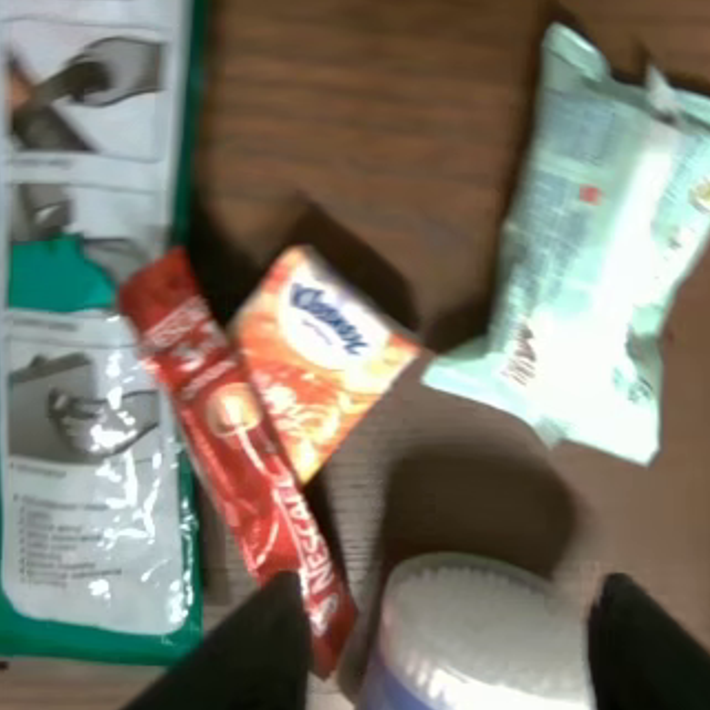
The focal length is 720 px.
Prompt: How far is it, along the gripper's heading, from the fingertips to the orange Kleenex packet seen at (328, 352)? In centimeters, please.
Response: The orange Kleenex packet seen at (328, 352) lies ahead of the gripper tips, along the gripper axis, by 13.5 centimeters.

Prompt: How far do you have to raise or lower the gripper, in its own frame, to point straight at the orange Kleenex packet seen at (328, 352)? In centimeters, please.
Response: The up/down move of the end effector in its own frame that lines it up with the orange Kleenex packet seen at (328, 352) is 2.7 centimeters down.

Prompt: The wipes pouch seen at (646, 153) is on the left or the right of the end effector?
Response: To line up with the wipes pouch seen at (646, 153), the gripper must shift right.

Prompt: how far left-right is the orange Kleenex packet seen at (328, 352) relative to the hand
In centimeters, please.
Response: For the fingers to line up with the orange Kleenex packet seen at (328, 352), the hand should shift 3.6 centimeters to the left.

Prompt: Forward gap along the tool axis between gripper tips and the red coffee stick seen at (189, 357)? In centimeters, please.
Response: The red coffee stick seen at (189, 357) lies ahead of the gripper tips, along the gripper axis, by 11.7 centimeters.

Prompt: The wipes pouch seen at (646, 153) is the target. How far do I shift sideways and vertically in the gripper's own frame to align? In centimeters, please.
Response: In the end effector's frame, pointing the fingers straight at the wipes pouch seen at (646, 153) calls for a shift of 6.4 centimeters to the right and 3.0 centimeters up.

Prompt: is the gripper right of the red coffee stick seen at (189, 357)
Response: yes

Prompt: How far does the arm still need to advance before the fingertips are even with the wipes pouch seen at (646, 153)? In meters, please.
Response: Measured along the approach axis, the fingertips are short of the wipes pouch seen at (646, 153) by 0.159 meters.

